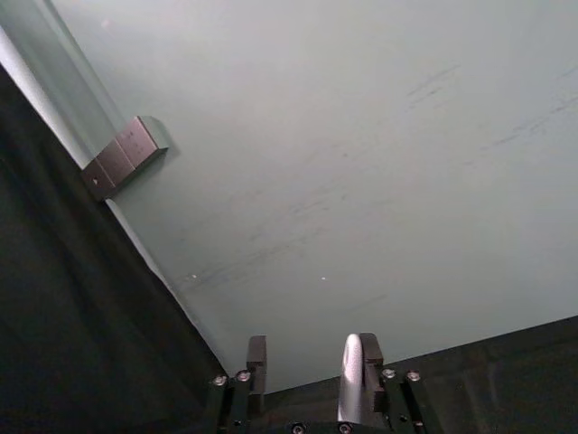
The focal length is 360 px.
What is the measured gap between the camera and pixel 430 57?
593 mm

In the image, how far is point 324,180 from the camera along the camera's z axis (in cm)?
72.2

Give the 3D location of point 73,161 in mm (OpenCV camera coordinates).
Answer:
(-558, -146, 916)

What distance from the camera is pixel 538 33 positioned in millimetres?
534

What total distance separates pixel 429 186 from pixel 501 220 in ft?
0.45

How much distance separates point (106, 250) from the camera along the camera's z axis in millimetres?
908

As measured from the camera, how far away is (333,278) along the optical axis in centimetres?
78.2

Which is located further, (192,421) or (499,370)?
(192,421)

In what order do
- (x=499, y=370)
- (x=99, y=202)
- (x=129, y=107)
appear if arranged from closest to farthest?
(x=499, y=370), (x=129, y=107), (x=99, y=202)

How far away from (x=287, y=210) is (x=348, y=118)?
22.9 cm

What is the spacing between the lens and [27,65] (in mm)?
900

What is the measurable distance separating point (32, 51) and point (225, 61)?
21.60 inches

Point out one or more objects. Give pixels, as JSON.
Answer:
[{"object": "spoon handle", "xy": [350, 380]}]

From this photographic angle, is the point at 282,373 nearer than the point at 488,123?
No

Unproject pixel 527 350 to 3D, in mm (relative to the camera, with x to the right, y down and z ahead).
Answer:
(232, 129, 342)

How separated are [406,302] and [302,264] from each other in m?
0.24

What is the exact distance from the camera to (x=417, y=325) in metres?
0.75

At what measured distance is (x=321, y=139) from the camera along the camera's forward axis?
0.70 meters
